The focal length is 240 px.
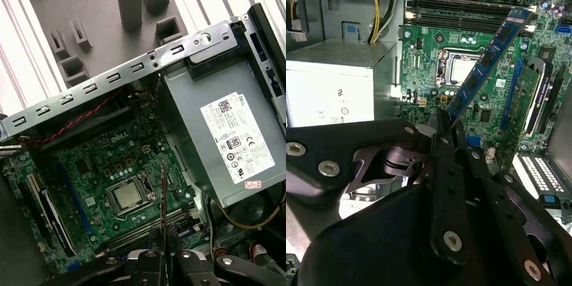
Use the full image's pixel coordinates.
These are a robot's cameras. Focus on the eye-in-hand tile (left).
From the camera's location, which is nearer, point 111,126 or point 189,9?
point 111,126

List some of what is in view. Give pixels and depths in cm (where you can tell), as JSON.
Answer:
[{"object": "ram", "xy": [163, 190]}, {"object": "processor", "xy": [127, 195], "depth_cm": 35.3}, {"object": "grey power supply", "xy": [227, 136], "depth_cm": 21.6}]

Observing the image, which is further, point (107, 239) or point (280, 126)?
point (107, 239)

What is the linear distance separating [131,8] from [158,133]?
0.175 metres

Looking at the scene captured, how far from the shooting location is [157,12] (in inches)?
14.35

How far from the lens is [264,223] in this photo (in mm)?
304

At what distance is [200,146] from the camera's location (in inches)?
8.52

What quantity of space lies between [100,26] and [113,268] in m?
0.355

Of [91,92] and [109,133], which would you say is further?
[109,133]

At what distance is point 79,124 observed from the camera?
0.215 meters

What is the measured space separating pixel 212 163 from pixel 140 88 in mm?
115

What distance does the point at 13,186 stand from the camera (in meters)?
0.360

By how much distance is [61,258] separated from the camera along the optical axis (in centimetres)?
35.7

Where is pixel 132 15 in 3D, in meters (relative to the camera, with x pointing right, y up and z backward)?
(-0.015, 0.181, -0.334)

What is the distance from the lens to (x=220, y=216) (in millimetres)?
366

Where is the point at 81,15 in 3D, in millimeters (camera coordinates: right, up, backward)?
(-95, 196, -364)

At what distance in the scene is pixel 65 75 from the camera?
33.2 centimetres

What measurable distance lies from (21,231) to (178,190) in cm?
23.5
